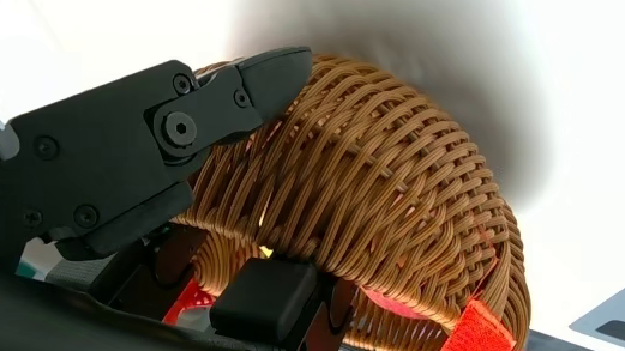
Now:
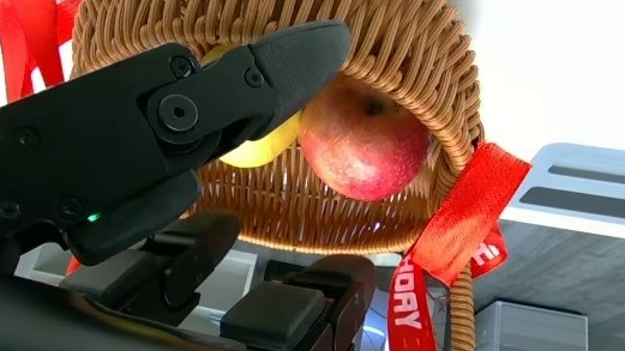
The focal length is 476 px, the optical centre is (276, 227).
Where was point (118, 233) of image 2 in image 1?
on the gripper
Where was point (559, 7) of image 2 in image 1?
out of view
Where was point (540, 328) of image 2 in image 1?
out of view
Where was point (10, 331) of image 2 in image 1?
on the gripper
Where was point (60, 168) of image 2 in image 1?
on the gripper
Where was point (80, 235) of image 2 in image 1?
on the gripper
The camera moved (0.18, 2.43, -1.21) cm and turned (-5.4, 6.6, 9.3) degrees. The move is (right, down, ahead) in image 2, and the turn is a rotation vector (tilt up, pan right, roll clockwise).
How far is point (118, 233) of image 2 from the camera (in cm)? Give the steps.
Match in image 1: it moves with the camera, so can't triangulate
Depth ~ 7.6 cm
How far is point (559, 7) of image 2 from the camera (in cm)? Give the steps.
Match in image 1: out of view, so can't triangulate
Depth ~ 20.2 cm
